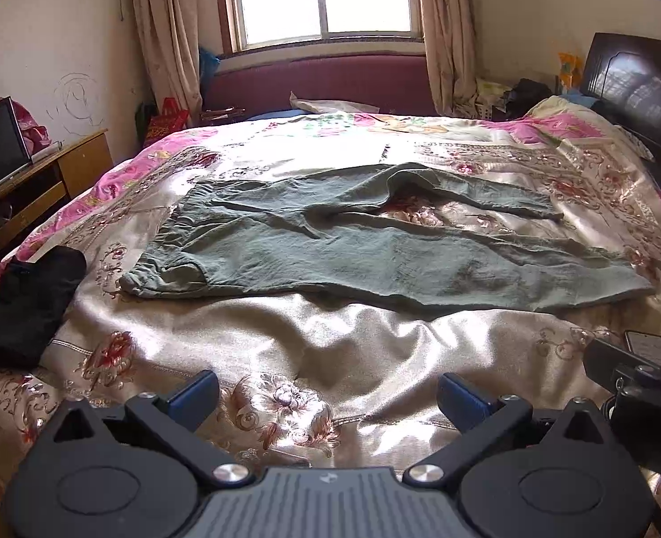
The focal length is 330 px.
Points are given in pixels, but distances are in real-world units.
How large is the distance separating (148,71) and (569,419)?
9.405 feet

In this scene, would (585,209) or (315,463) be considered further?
(585,209)

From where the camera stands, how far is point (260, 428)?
0.754 ft

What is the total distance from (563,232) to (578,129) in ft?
1.94

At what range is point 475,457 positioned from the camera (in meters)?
0.06

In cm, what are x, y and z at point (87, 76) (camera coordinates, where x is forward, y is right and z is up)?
(152.0, -162.6, 135.5)

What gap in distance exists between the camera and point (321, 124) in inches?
45.78

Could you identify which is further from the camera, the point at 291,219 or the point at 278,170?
the point at 278,170

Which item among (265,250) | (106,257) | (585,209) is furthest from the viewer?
(585,209)

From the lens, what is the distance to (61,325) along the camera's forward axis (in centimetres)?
36.0

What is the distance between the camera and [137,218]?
58.3cm

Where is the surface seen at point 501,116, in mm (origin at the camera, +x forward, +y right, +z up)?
(1504, 925, 847)

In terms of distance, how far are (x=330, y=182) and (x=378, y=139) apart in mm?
342

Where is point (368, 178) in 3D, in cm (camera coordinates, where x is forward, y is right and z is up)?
(65.7, 7.7, 18.5)

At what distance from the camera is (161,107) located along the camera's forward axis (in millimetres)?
2073

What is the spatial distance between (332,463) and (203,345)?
0.17 meters

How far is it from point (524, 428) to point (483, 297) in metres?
0.31

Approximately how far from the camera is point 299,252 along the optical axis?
0.43m

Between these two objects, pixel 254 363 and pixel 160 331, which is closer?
pixel 254 363

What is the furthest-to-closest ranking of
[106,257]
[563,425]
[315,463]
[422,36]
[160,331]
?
[422,36] > [106,257] > [160,331] > [315,463] > [563,425]

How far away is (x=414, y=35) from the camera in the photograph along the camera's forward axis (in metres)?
1.93

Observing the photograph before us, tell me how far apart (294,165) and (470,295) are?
1.715ft

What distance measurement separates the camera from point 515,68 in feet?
5.51
